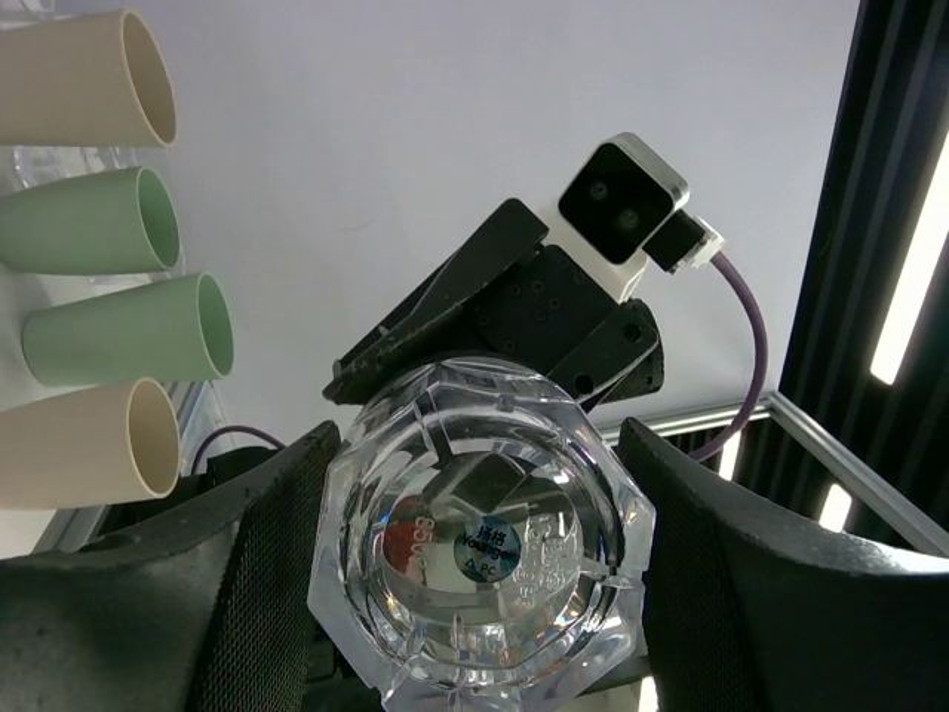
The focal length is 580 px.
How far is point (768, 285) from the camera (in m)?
0.94
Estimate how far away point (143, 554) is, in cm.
6.9
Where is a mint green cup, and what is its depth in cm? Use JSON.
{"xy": [163, 330], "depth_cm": 42.0}
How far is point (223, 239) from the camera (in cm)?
73.2
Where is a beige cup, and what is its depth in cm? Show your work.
Pixel: (97, 445)
Edge pixels: (79, 393), (93, 504)
Apparent size = sqrt((93 - 79)**2 + (504 - 393)**2) = 112 px
Actual size ~ 6.8 cm
Depth = focal length * actual size / apparent size = 580 * 6.8 / 112 = 35.2 cm
